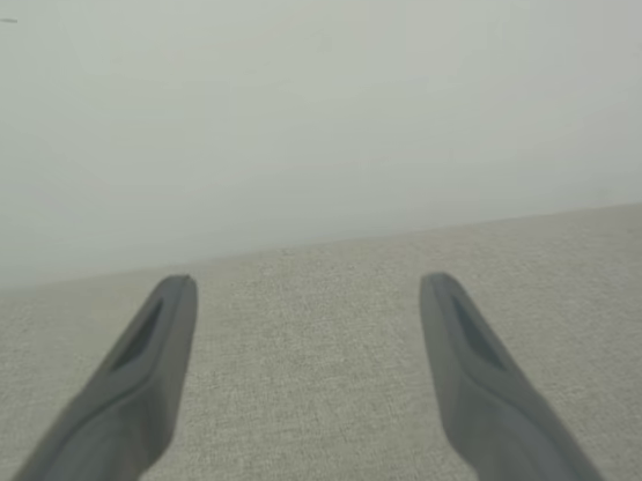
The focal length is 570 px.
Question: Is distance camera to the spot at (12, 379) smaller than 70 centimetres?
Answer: Yes

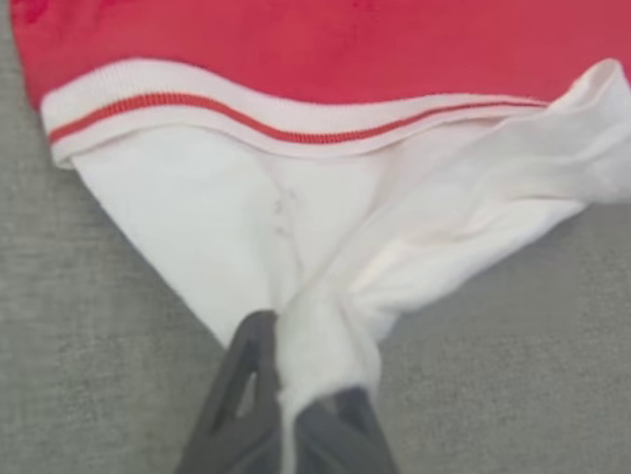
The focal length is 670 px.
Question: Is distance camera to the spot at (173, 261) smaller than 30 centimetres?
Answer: Yes

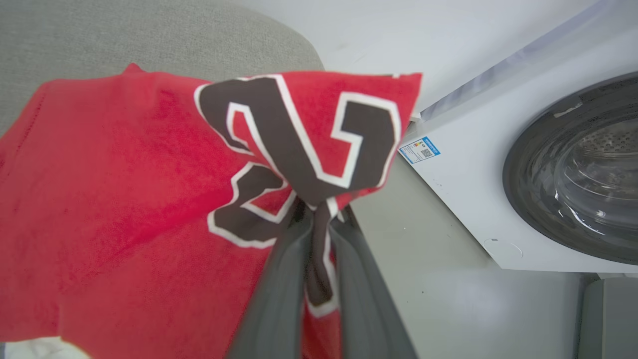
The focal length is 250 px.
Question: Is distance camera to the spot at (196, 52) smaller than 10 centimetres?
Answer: No

